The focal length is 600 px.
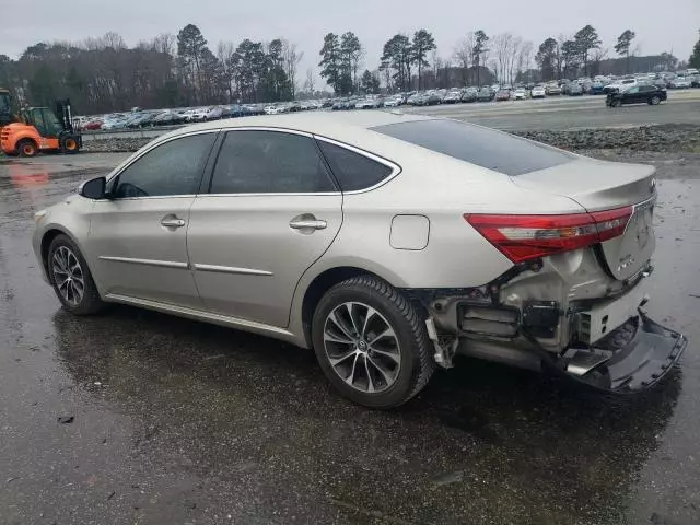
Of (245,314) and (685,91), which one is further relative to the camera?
(685,91)

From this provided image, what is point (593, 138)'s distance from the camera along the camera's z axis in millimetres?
17953

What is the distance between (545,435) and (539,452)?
0.52 feet

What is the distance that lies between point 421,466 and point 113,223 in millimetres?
3139

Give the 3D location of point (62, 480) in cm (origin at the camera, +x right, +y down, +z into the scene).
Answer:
(-141, 107, 294)

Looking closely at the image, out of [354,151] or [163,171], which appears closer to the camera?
[354,151]

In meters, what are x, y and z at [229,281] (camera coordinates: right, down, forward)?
(-0.80, 0.13, 3.94)

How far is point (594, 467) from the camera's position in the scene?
285cm

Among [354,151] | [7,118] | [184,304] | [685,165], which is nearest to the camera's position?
[354,151]

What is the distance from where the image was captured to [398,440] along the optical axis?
10.4ft

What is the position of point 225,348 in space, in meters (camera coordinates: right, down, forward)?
(-0.94, 0.65, 4.53)

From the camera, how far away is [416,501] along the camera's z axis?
2.67 metres

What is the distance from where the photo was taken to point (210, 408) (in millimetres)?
3613

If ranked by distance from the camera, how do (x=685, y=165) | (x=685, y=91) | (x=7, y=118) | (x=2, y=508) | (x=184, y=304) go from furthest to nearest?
(x=685, y=91) → (x=7, y=118) → (x=685, y=165) → (x=184, y=304) → (x=2, y=508)

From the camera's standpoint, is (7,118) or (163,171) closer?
(163,171)

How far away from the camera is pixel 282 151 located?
12.5 ft

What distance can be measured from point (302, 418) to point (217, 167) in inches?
70.6

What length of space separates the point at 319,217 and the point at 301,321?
0.67m

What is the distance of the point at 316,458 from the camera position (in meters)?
3.04

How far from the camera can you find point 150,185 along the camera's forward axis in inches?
178

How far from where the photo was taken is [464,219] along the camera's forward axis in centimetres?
295

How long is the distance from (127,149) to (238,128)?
27436mm

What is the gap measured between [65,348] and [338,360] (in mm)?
2421
